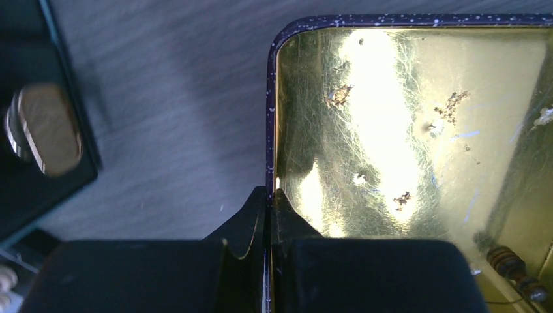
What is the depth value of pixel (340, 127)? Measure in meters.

Its depth is about 0.151 meters.

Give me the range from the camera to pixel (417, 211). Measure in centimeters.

16.3 centimeters.

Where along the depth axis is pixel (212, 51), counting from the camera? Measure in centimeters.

Depth: 14.6 centimeters.

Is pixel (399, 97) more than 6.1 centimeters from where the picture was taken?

yes

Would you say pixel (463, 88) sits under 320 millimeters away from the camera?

yes

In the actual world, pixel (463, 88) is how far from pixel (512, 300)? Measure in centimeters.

The distance is about 13.8 centimeters.

